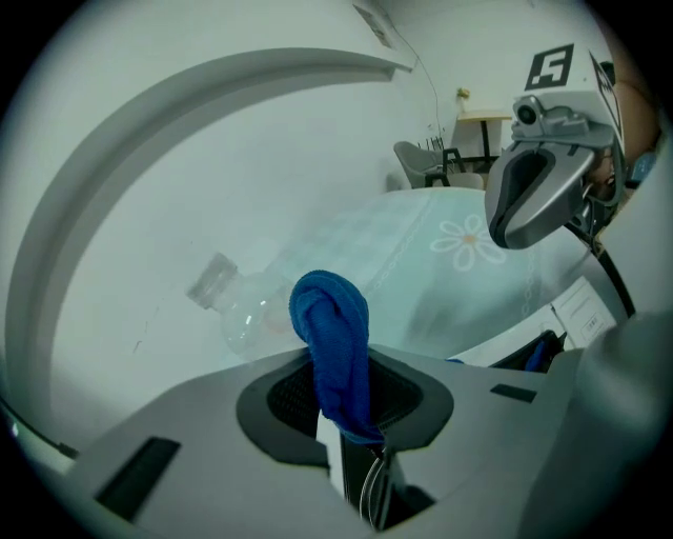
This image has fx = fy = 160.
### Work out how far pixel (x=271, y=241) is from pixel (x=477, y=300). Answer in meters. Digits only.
0.665

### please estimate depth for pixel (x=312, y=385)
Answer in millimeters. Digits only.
78

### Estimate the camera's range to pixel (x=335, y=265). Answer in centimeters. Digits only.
41.0

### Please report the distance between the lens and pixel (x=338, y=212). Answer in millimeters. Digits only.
830

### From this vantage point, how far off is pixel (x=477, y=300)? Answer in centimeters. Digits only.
19.1

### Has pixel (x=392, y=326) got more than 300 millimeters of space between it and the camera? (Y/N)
N

